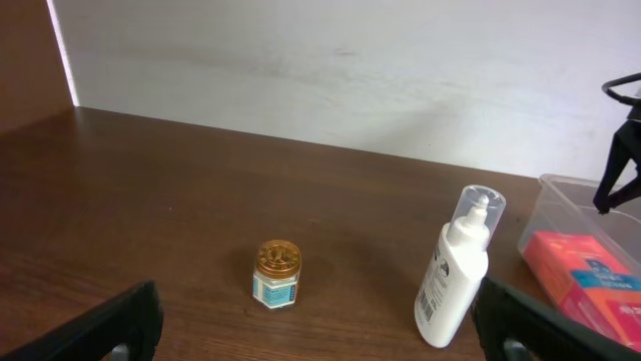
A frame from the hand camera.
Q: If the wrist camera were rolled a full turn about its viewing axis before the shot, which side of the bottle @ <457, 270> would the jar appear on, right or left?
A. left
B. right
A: A. left
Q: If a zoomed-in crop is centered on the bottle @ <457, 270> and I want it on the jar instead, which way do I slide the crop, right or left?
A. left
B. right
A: A. left
